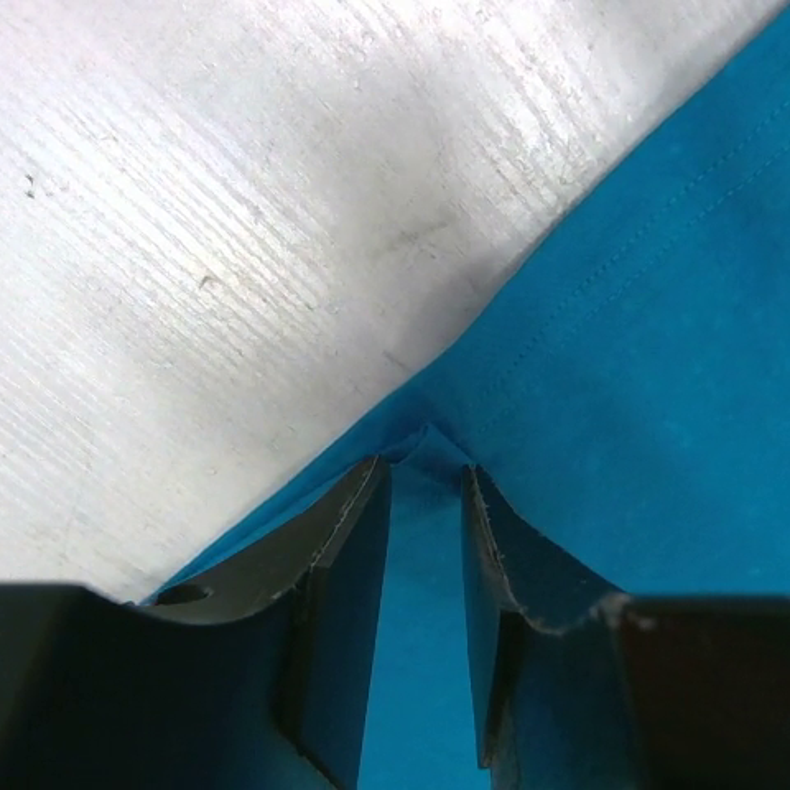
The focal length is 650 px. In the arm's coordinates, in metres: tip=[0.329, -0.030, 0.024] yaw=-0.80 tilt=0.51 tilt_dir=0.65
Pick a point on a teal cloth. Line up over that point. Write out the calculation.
Teal cloth: at (716, 387)
Where the gripper would land: (421, 456)
Gap right in the picture ≈ 0.071 m
Gap up in the picture ≈ 0.017 m
Picture right, in the arm's axes = (cos(yaw), sin(yaw)) = (cos(-0.80), sin(-0.80)) = (0.697, -0.717)
Picture up, in the arm's axes = (-sin(yaw), cos(yaw)) = (0.717, 0.697)
Move = gap right · picture right + gap up · picture up = 0.071 · (0.697, -0.717) + 0.017 · (0.717, 0.697) = (0.062, -0.039) m
Goal = tip + move = (0.329, -0.030) + (0.062, -0.039) = (0.391, -0.069) m
Distance to move = √(0.062² + (-0.039)²) = 0.073 m
Lined up already (within 0.02 m)? 0.073 ≥ 0.02, so no
